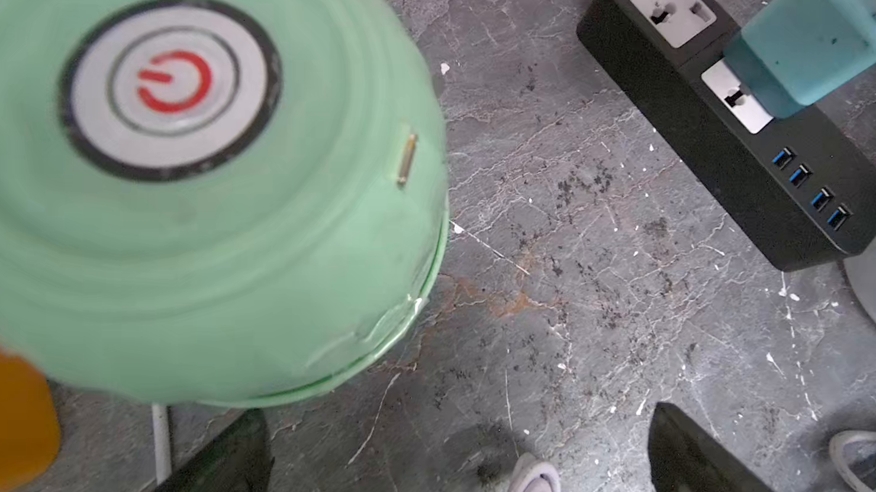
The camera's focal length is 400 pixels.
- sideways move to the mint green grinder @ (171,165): 1.6 in to the left
